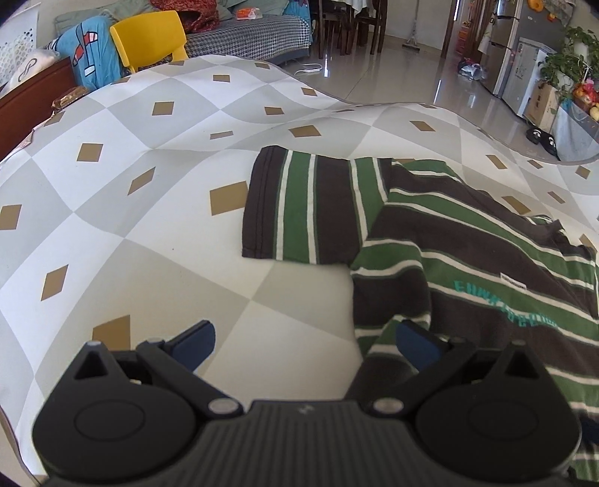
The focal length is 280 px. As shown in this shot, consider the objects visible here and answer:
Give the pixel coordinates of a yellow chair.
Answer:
(150, 38)

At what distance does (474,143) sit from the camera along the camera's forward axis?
47.9 cm

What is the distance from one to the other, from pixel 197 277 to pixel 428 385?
0.203 m

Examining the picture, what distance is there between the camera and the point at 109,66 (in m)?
0.461

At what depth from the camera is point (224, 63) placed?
643 millimetres

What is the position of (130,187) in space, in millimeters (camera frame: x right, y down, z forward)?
(-253, -103, 338)

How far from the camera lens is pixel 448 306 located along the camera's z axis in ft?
0.696

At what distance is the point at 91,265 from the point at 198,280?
0.149m

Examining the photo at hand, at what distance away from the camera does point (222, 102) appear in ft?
1.779

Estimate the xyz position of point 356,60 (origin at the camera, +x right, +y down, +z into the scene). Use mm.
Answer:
(443, -1702, 1933)

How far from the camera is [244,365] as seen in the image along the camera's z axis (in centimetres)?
18.2

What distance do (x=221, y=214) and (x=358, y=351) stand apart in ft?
0.608

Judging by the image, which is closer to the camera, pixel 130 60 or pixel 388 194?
pixel 388 194

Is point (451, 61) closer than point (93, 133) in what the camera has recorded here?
No

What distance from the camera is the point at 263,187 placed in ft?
0.960

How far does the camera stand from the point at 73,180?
0.324 m

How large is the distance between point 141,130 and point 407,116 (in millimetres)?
536

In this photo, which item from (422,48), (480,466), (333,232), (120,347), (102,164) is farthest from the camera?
(422,48)
